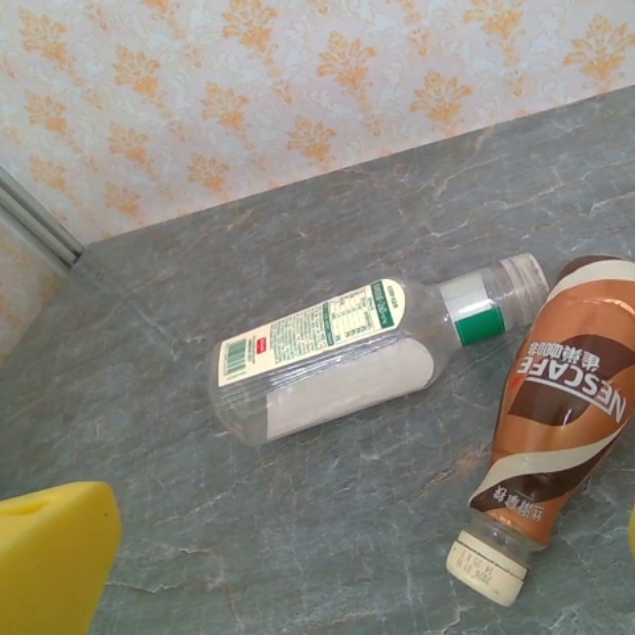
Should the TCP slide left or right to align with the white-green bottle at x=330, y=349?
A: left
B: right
A
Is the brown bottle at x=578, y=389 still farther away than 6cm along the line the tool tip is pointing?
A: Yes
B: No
A
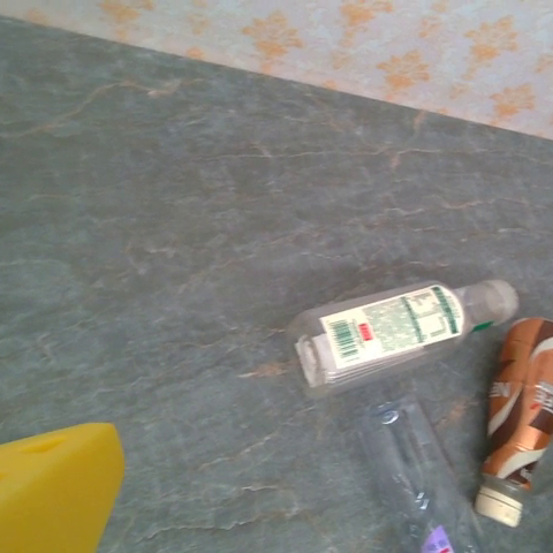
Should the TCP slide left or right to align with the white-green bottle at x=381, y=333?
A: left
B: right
B
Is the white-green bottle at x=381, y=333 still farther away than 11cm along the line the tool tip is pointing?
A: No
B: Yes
B
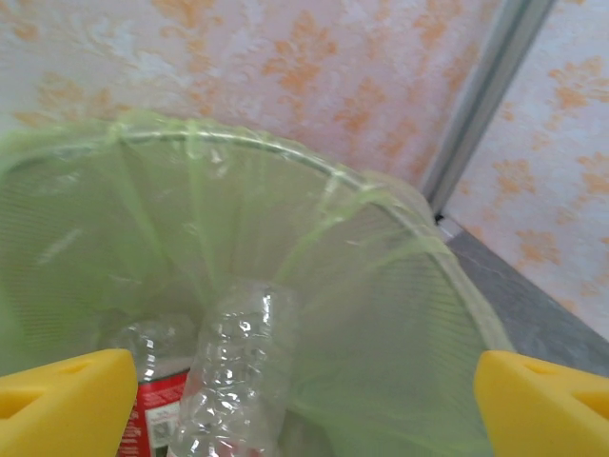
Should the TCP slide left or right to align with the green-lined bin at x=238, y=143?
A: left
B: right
A
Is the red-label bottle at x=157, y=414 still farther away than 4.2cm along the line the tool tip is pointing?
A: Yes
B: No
A
